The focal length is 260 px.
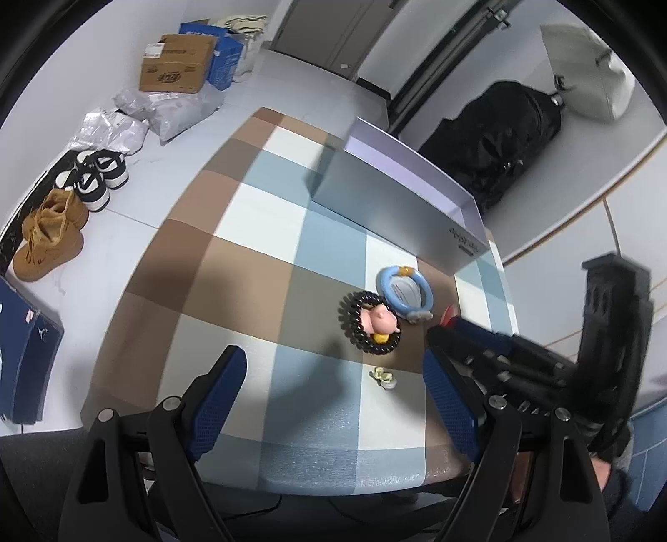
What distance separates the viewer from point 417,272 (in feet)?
0.793

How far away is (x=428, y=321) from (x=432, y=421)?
0.093 meters

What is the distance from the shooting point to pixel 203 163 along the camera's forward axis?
71.5 centimetres

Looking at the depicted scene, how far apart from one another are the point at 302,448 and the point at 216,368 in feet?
0.277

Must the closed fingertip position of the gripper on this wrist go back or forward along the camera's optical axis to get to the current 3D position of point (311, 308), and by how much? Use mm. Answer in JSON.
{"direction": "forward", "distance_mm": 51}

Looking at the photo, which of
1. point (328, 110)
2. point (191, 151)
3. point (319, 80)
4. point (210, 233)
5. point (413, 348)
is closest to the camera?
point (210, 233)

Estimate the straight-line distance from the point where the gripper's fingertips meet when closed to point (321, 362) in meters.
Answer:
0.040

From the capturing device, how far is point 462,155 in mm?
472

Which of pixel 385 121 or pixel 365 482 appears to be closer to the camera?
pixel 365 482

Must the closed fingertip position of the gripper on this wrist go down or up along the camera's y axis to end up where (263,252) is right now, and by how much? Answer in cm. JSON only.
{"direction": "up", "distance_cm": 5.9}

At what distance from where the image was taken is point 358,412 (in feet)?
0.520

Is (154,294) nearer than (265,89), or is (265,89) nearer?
(154,294)

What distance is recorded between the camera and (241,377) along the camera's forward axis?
0.330ft

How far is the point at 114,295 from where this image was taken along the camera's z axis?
0.442 meters

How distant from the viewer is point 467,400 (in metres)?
0.070

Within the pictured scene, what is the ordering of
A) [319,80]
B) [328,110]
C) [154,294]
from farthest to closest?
[319,80], [328,110], [154,294]

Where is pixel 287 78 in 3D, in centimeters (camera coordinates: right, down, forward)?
(-31.3, -140.8, 131.6)

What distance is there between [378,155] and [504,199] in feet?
1.457

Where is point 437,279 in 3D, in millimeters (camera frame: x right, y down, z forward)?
(115, -6, 267)

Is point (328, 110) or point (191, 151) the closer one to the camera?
point (191, 151)

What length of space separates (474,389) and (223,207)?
20.1cm

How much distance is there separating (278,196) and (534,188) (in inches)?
22.22

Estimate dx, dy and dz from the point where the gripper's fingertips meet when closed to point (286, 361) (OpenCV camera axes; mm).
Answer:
(-29, 14, 24)

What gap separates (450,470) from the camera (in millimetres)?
162

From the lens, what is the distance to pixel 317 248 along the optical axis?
8.24 inches

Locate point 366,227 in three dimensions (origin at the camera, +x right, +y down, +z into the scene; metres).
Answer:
(0.033, -0.056, 0.247)
